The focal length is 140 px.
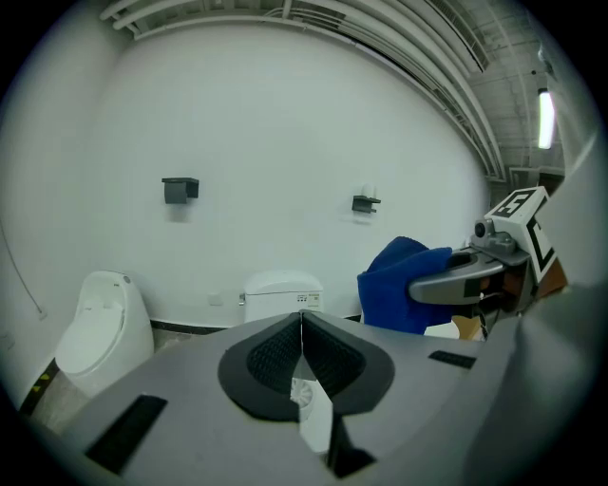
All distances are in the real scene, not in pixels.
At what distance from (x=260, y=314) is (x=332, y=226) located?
661 mm

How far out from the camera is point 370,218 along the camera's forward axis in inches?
38.08

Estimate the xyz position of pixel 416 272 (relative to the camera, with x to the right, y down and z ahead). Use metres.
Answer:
(0.122, 0.030, 0.128)

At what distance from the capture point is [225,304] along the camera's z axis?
2.819ft

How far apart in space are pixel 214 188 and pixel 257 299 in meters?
0.62

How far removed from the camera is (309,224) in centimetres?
86.6

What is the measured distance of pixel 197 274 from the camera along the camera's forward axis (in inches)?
29.91

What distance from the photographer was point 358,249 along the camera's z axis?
1.01 metres

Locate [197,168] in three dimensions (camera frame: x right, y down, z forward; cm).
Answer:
(-57.1, -41.6, 61.6)

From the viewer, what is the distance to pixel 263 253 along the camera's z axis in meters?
0.84

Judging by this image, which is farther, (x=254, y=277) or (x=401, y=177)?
(x=401, y=177)

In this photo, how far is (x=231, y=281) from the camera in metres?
0.83

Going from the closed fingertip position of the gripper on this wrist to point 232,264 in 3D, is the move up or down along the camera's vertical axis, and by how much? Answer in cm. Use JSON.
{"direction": "down", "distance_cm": 6.3}

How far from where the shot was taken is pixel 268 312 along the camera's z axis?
607mm

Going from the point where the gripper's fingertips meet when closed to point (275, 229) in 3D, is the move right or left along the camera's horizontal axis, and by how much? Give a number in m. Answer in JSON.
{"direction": "left", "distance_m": 0.165}

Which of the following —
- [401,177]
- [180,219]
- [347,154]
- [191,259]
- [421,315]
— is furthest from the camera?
[401,177]

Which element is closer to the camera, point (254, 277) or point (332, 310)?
point (254, 277)

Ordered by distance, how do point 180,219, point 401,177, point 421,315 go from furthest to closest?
point 401,177
point 180,219
point 421,315

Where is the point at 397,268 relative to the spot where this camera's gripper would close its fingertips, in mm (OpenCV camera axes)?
(94, -28, 27)

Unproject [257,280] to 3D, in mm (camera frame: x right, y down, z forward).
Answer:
(-208, 165, 637)

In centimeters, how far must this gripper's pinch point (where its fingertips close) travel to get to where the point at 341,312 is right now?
120.2

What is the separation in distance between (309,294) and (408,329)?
54.8cm

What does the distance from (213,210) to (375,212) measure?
1011 mm

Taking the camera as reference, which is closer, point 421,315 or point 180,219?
point 421,315

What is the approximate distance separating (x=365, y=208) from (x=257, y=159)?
72.5cm

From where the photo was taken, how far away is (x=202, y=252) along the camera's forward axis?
0.74m

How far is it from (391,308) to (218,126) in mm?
1014
